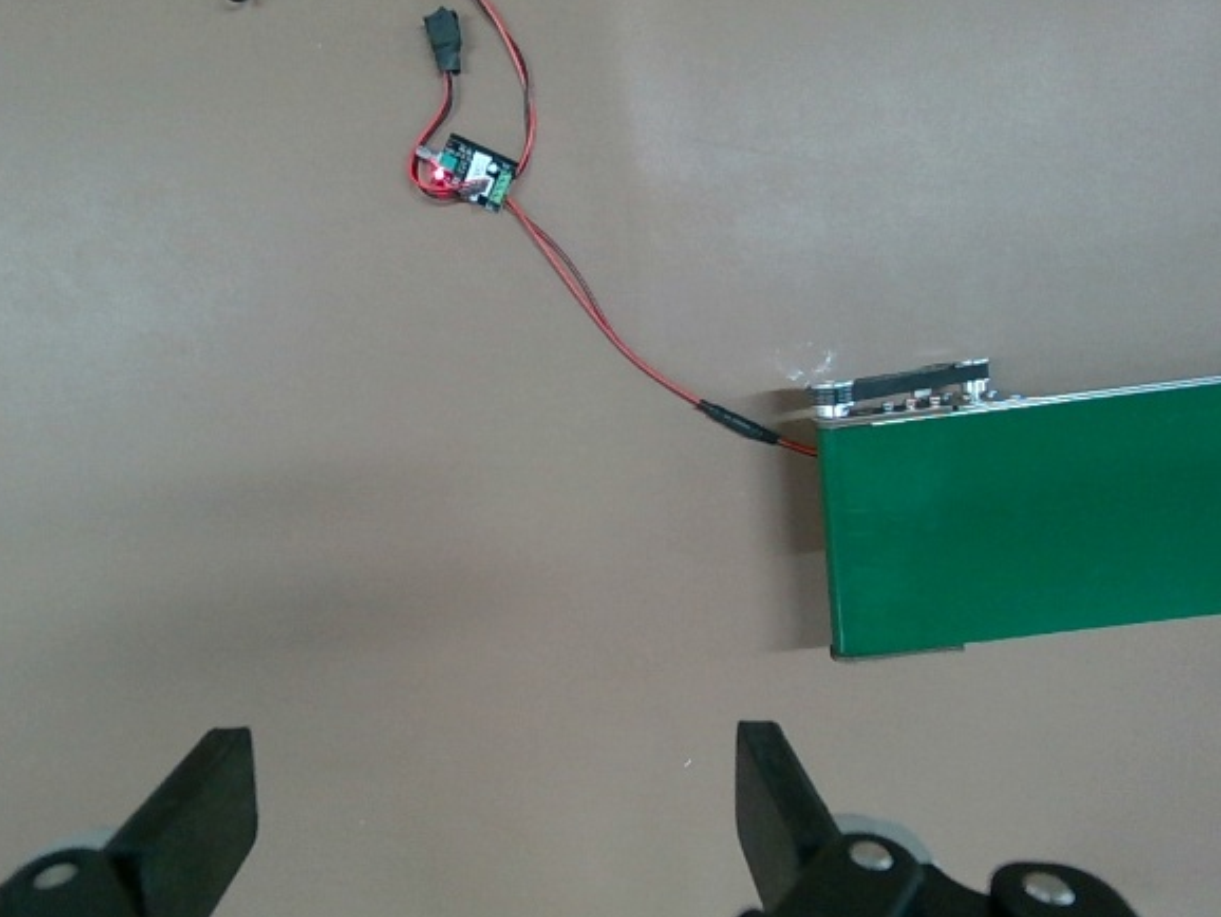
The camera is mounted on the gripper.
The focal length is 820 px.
Wider than 7cm? I mean the small circuit board at [476, 170]. True or false? -> false
Before I go further, how long is the small circuit board at [476, 170]? Measure in centimeters. -> approximately 5.1cm
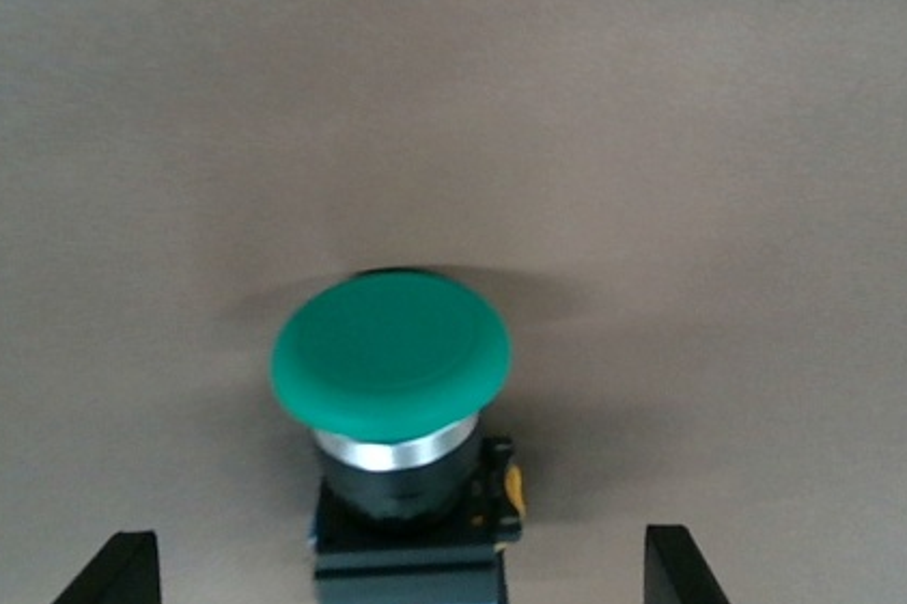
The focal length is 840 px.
Wider than 6cm? I mean the green button at [393, 357]. True or false? -> false
